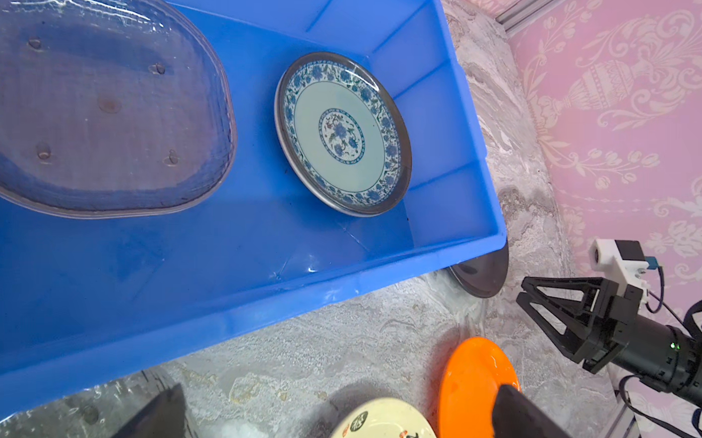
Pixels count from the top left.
pixel of the blue-and-white plate: (343,133)
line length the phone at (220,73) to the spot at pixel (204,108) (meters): phone not found
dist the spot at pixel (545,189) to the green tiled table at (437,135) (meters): no green tiled table in view
